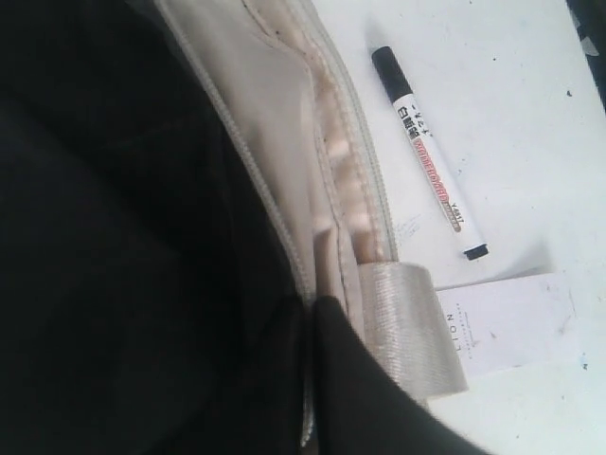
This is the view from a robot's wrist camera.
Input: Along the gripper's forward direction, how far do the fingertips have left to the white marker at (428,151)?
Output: About 16.1 cm along the axis.
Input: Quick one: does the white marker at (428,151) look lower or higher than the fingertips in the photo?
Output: In the photo, the white marker at (428,151) appears higher than the fingertips.
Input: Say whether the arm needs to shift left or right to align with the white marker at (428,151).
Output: Pretty sure it's right.
